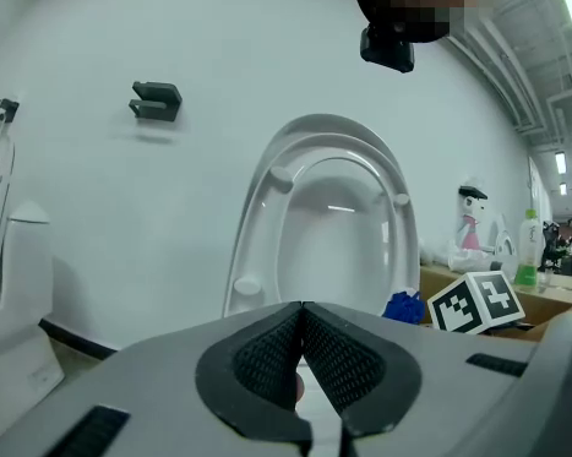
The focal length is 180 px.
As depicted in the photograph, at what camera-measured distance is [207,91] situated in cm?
59.4

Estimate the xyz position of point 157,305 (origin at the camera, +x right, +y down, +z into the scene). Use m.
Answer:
(-0.480, 0.292, 0.602)

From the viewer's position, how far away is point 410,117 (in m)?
0.797

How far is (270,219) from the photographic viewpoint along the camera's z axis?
1.029 feet

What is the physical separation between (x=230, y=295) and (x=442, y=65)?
2.117 metres

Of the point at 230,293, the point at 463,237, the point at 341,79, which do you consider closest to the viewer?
the point at 230,293

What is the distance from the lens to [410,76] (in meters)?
0.799

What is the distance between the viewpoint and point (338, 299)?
36.7 cm

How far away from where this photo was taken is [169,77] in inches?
21.92

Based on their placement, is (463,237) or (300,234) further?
(463,237)

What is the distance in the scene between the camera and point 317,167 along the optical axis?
40.3 cm

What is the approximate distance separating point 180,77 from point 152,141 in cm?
29.5

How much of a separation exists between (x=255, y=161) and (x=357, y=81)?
672mm

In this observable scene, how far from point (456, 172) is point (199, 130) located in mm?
1472

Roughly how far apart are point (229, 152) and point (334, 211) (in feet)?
1.503

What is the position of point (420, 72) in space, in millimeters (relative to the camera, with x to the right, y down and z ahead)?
(909, -1056, 821)

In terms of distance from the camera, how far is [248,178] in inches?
25.46

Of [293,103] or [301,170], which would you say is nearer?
[301,170]

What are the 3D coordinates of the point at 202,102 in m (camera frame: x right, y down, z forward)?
(-0.331, -0.480, 0.595)

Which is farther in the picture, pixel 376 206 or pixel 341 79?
pixel 341 79

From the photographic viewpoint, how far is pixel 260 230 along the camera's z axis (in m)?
0.312

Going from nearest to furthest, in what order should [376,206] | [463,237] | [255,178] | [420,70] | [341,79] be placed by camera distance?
1. [255,178]
2. [376,206]
3. [463,237]
4. [341,79]
5. [420,70]

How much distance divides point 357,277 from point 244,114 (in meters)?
0.676
